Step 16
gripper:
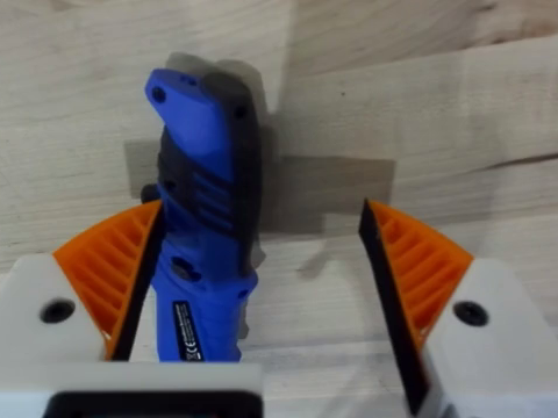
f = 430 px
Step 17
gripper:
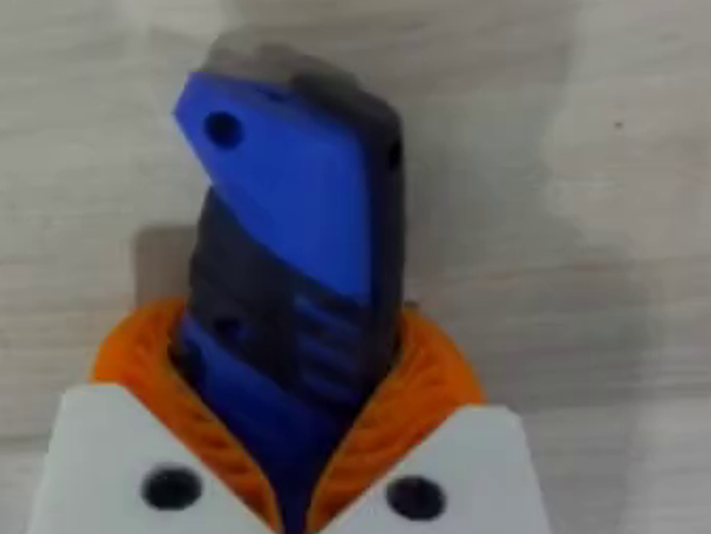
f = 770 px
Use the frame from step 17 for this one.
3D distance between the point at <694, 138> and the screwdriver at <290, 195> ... 9.9 centimeters.
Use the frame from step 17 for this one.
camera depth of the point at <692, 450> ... 23.8 centimeters.
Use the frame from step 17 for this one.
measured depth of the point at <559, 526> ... 24.7 centimeters.
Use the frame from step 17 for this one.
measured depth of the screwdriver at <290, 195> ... 16.1 centimeters.
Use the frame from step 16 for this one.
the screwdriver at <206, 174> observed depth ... 20.0 centimeters.
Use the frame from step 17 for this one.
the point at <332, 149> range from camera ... 15.7 centimeters.
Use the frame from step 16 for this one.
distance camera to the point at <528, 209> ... 23.9 centimeters.
